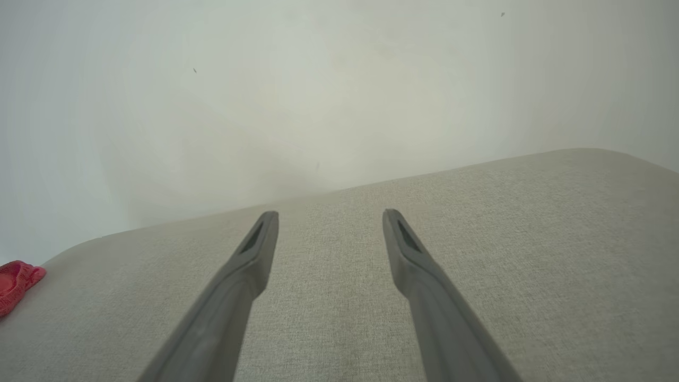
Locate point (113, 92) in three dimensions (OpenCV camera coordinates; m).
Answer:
(-0.490, -0.257, 0.527)

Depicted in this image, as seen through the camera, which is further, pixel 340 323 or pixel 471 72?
pixel 471 72

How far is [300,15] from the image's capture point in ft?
1.46

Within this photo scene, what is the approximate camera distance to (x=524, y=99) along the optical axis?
0.48 meters

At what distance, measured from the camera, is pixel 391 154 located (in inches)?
21.54

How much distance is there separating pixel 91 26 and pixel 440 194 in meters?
0.72

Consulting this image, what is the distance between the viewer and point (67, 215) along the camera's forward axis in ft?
2.25

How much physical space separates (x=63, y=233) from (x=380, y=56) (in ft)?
3.25

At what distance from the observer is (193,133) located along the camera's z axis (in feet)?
1.82

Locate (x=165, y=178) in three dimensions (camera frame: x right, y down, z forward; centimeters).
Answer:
(-42.7, -8.3, 61.2)

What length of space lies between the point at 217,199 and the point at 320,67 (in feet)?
1.28

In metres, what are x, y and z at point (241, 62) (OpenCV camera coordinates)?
(-0.194, -0.287, 0.485)

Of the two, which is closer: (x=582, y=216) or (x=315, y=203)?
(x=582, y=216)

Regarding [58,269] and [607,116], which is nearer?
[58,269]

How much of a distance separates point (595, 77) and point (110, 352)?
802 mm

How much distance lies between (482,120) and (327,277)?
1.504 feet

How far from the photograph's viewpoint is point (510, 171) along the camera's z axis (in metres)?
0.35

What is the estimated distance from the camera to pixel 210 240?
0.36m

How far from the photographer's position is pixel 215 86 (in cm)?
50.9

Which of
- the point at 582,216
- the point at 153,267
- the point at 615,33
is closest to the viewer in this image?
the point at 582,216

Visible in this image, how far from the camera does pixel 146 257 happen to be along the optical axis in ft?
1.18

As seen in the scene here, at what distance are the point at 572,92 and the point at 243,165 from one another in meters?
0.68

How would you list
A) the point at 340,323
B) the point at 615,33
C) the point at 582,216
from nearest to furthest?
the point at 340,323 → the point at 582,216 → the point at 615,33
